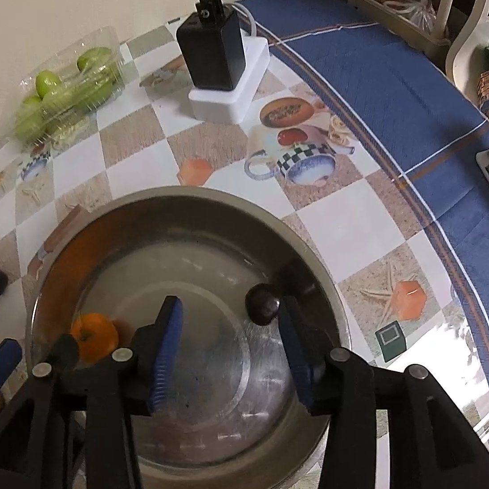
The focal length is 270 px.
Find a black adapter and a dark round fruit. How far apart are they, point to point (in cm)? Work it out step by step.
Black adapter: pixel (212, 52), depth: about 17.4 cm
Dark round fruit: pixel (262, 304), depth: about 16.3 cm
Gap in the image plane: about 18.4 cm
Depth gap = 17.4 - 16.3 = 1.1 cm
Total distance = sqrt(gap in the image plane^2 + depth gap^2) = sqrt(18.4^2 + 1.1^2) = 18.4 cm
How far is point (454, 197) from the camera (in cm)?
18.0
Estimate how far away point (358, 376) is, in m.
0.062
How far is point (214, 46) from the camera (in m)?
0.168
